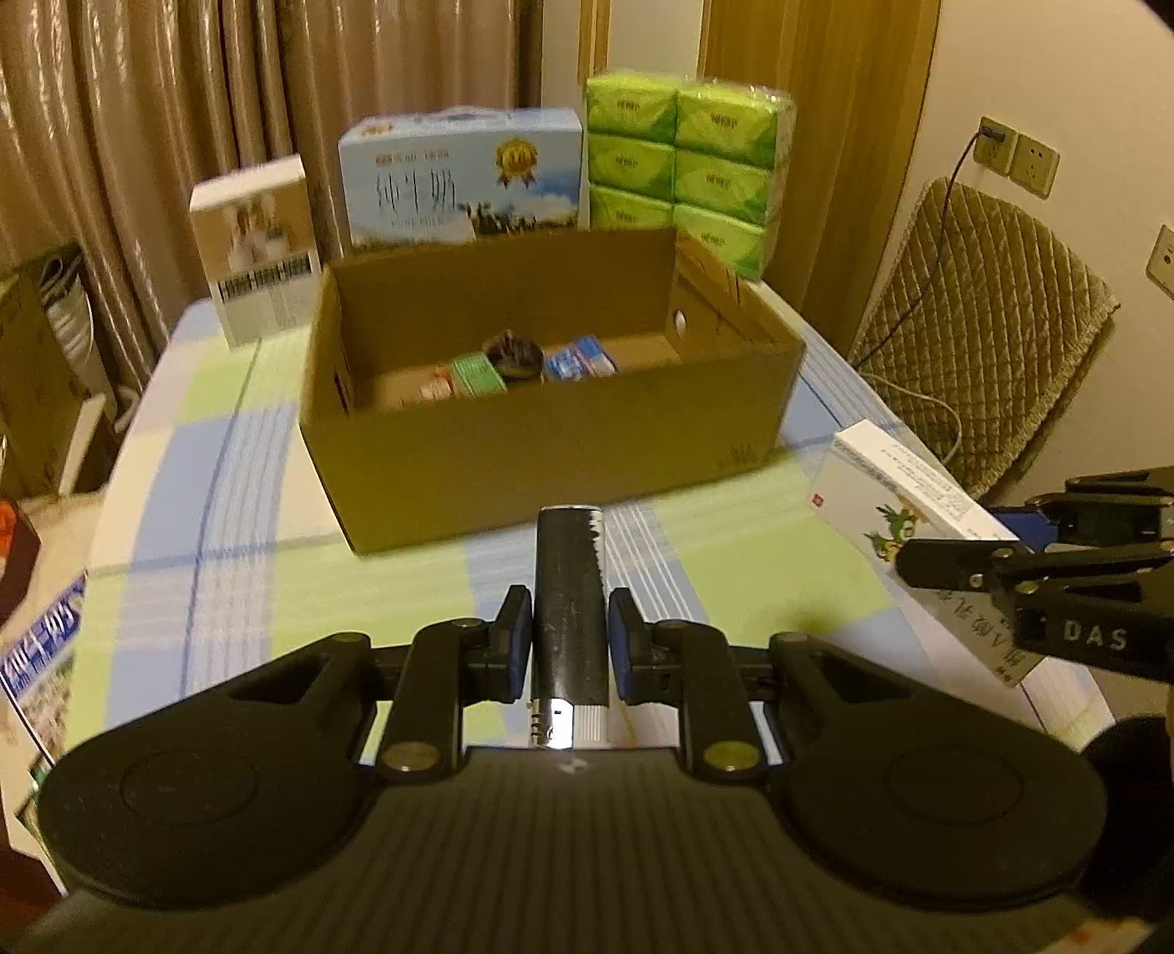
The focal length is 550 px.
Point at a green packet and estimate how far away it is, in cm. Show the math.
Location: (477, 373)
Opposite edges: (451, 380), (496, 371)
Size in pixels = √((496 - 451)² + (380 - 371)²) = 46 px
Actual size ≈ 3.7 cm
Depth = focal length × actual size / size in pixels = 550 × 3.7 / 46 = 44.2 cm
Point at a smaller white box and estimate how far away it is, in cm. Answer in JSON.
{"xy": [252, 249], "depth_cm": 47.7}
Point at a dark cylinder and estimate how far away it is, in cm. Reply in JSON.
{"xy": [571, 609], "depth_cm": 15.1}
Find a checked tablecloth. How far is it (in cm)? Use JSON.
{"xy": [221, 470], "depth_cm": 41.7}
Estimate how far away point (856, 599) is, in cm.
35.6
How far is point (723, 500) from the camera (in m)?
0.422
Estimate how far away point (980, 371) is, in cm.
71.7
